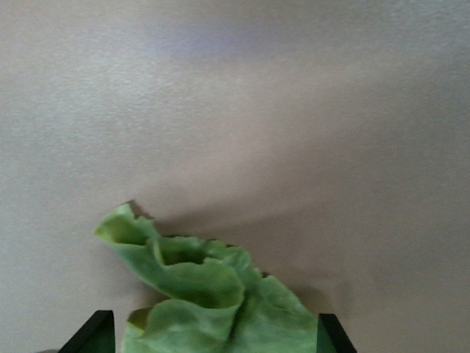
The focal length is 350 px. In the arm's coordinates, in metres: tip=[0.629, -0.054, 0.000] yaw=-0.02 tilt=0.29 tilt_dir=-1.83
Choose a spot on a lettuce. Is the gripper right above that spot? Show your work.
Lettuce: at (209, 330)
Going straight down, the gripper lands at: (216, 330)
Offset right in the image: about -0.001 m
Offset up in the image: about 0.014 m
Image right, in the arm's axes = (cos(yaw), sin(yaw)) = (cos(-0.02), sin(-0.02)) = (1.000, -0.020)
Image up, in the arm's axes = (-sin(yaw), cos(yaw)) = (0.020, 1.000)
Move = offset right * image right + offset up * image up = -0.001 * (1.000, -0.020) + 0.014 * (0.020, 1.000) = (-0.001, 0.014) m
Goal = tip + move = (0.629, -0.054) + (-0.001, 0.014) = (0.628, -0.040) m
Length of the move = sqrt((-0.001)^2 + 0.014^2) = 0.014 m
Lined up (within 0.02 m)? 0.014 < 0.02, so yes
